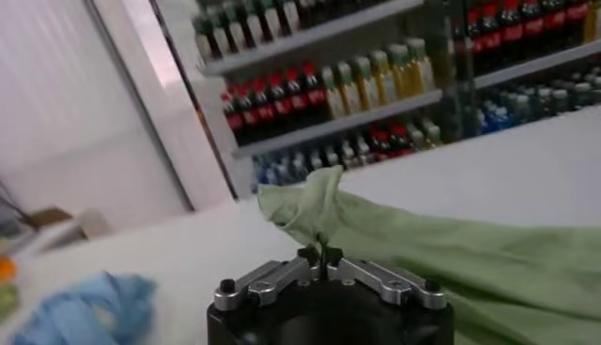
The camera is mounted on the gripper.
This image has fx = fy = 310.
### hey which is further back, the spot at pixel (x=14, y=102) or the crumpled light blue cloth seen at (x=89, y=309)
The spot at pixel (x=14, y=102).

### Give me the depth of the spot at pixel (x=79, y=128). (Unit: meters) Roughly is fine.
1.97m.

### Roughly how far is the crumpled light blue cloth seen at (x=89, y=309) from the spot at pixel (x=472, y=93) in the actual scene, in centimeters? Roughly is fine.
125cm.

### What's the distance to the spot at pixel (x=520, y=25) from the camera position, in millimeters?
1127mm.

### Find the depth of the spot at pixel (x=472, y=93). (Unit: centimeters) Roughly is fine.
112cm.

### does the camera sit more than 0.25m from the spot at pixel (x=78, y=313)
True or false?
True.

